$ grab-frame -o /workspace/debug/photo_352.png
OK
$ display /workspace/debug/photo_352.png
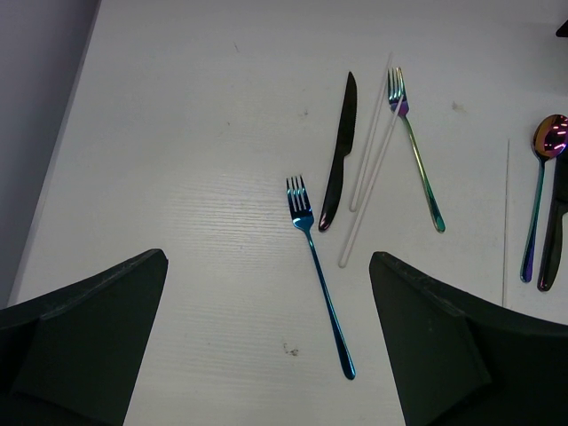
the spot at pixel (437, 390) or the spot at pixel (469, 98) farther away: spot at pixel (469, 98)
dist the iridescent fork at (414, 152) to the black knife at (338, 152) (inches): 3.6
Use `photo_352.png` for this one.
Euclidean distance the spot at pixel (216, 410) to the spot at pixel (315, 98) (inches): 14.2
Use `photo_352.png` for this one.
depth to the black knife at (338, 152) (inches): 15.9
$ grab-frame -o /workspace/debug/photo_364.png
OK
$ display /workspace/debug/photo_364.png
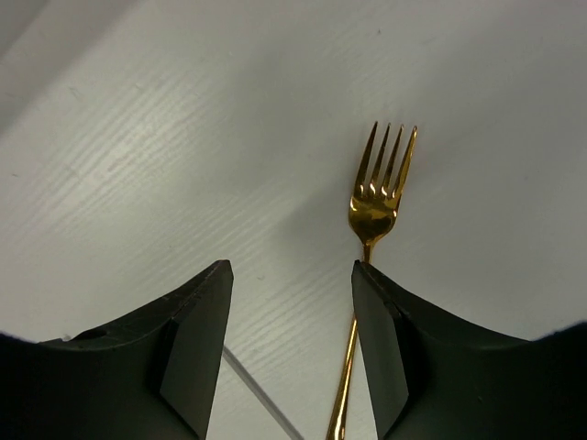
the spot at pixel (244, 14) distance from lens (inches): 6.1
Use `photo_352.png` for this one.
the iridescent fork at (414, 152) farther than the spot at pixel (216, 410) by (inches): 3.3
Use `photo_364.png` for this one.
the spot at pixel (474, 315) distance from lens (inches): 7.6
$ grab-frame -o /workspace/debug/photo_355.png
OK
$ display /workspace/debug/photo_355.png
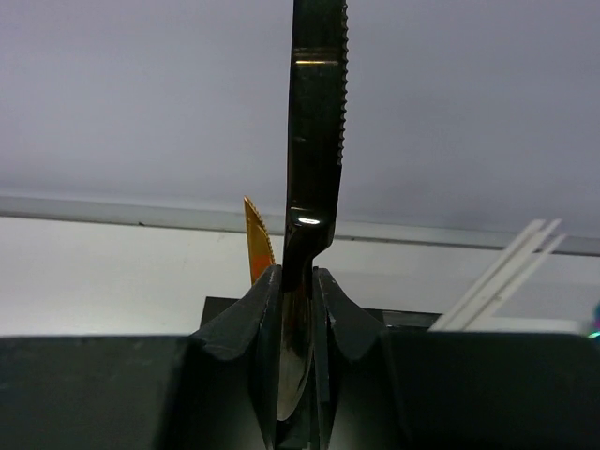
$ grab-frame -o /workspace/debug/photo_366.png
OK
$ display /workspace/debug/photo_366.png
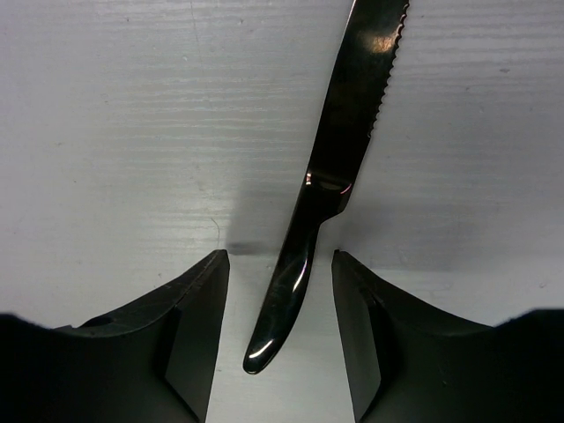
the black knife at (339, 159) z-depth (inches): 5.1
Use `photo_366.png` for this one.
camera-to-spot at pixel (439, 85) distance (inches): 4.6
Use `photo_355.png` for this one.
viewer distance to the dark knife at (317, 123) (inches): 3.9
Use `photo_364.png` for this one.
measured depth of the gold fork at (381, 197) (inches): 6.9
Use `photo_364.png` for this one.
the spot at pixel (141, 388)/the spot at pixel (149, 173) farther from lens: spot at pixel (149, 173)
